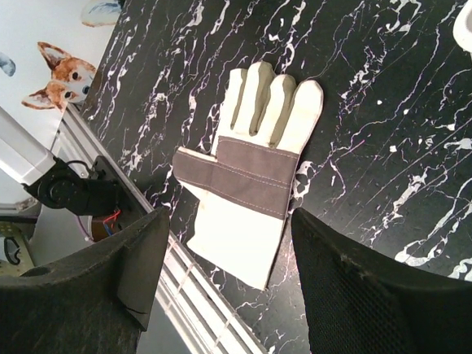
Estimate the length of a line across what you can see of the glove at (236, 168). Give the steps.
Actual size ≈ 26.1 cm
Edge pixels: (207, 260), (269, 64)
Apparent size = sqrt((269 - 207)^2 + (260 - 64)^2) = 206 px
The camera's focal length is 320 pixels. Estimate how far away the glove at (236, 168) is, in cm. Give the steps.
Depth = focal length * actual size / apparent size = 320 * 26.1 / 206 = 40.5 cm
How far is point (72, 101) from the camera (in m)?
0.74
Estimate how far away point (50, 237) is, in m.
0.71
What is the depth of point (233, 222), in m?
0.39
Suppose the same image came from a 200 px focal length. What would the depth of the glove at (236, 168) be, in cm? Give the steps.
Depth = focal length * actual size / apparent size = 200 * 26.1 / 206 = 25.3 cm
